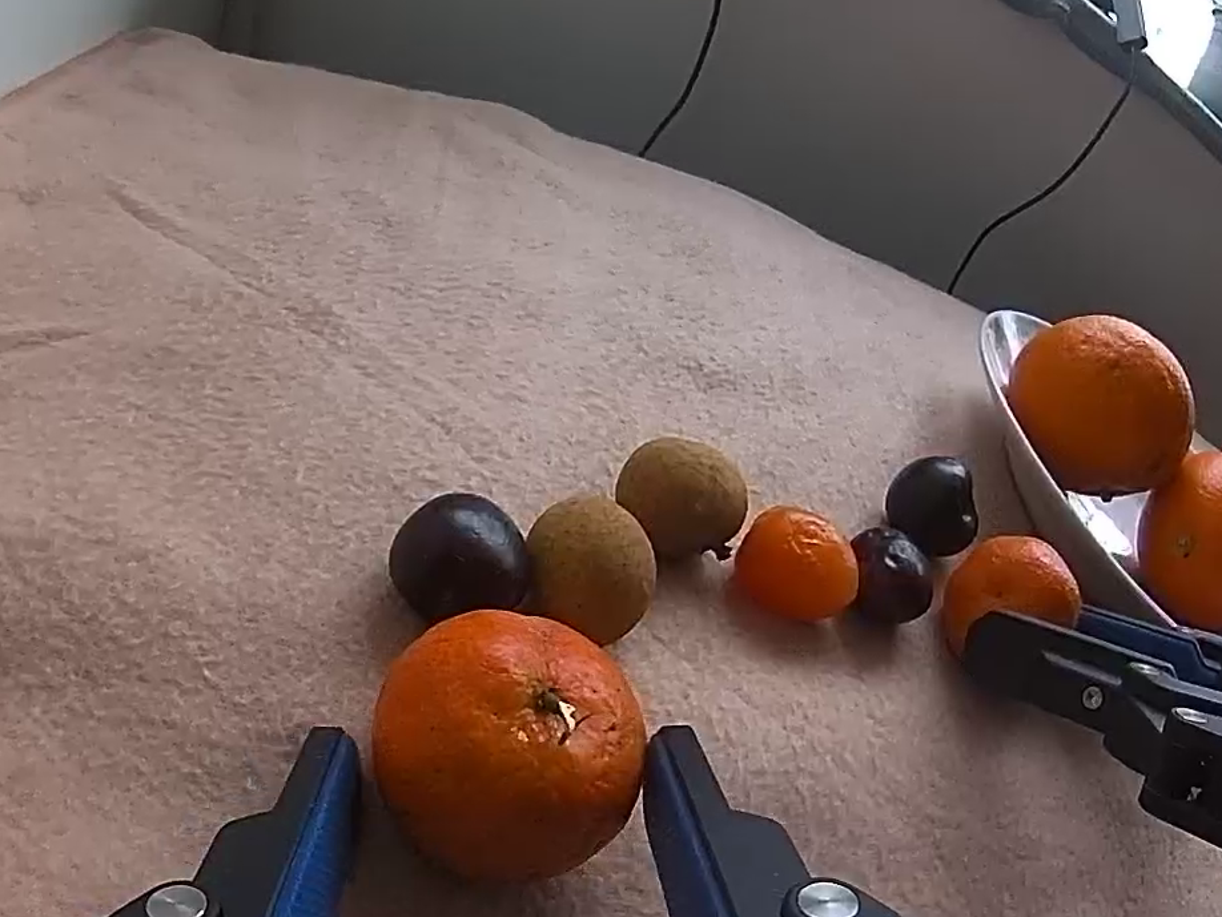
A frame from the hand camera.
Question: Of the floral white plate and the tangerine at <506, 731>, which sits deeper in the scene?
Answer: the floral white plate

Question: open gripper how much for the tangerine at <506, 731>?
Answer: approximately 38 mm

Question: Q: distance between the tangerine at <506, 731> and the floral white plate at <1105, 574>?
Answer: approximately 195 mm

